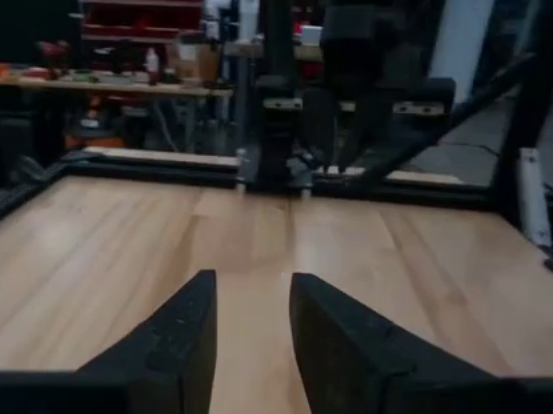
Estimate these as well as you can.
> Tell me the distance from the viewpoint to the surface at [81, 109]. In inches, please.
112.2 in
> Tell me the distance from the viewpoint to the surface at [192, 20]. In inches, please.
157.9 in
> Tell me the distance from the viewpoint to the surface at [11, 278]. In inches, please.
16.4 in
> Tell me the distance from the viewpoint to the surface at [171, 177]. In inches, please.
28.9 in
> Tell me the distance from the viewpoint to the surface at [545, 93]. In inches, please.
26.8 in
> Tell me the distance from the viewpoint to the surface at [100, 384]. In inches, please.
1.3 in
